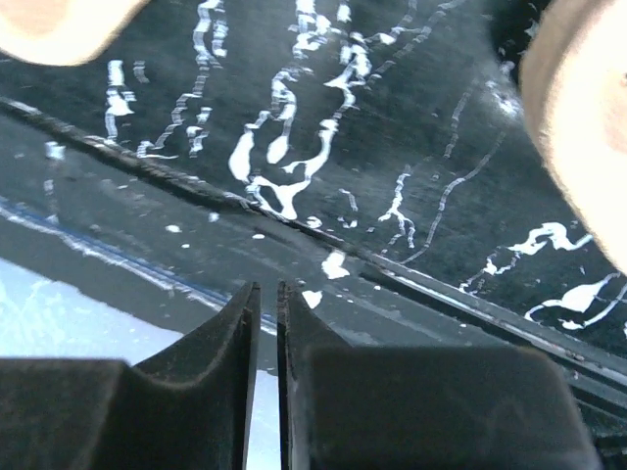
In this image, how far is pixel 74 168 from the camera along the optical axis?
226 millimetres

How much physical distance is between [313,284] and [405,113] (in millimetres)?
113

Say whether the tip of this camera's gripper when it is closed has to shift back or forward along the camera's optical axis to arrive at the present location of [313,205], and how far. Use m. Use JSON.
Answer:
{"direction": "forward", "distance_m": 0.063}

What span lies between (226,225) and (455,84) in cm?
13.3

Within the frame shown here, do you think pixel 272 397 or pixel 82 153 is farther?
pixel 272 397

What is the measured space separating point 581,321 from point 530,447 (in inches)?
9.14

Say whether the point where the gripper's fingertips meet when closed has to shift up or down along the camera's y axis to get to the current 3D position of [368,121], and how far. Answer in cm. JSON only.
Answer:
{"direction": "up", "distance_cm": 6.6}

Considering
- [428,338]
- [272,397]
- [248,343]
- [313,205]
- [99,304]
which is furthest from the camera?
[272,397]

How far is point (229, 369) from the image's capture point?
0.07m

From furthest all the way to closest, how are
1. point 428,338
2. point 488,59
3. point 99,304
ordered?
point 99,304, point 428,338, point 488,59

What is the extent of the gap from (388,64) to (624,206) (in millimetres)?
93

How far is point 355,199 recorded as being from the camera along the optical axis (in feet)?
0.67

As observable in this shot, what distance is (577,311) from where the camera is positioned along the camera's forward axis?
22.1 centimetres

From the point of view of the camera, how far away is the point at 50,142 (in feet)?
0.72

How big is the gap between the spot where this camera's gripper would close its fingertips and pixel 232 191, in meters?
0.08

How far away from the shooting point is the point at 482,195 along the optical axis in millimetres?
191

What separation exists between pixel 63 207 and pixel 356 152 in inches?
7.08

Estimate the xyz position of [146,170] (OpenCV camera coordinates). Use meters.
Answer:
(-0.088, -0.034, 0.219)

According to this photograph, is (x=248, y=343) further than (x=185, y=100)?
No

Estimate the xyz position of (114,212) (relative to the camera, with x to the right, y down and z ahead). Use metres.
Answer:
(-0.117, -0.013, 0.242)

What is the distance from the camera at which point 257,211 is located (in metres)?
0.23

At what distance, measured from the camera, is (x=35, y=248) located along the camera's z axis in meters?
0.27

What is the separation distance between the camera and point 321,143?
19.0 centimetres

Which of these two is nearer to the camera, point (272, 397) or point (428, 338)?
point (428, 338)

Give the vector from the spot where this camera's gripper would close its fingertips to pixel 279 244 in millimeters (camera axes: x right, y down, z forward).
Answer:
(-2, -14, 87)

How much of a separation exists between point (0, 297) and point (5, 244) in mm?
69

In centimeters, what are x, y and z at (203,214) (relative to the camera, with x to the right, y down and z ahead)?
(-6.1, -1.1, 23.2)
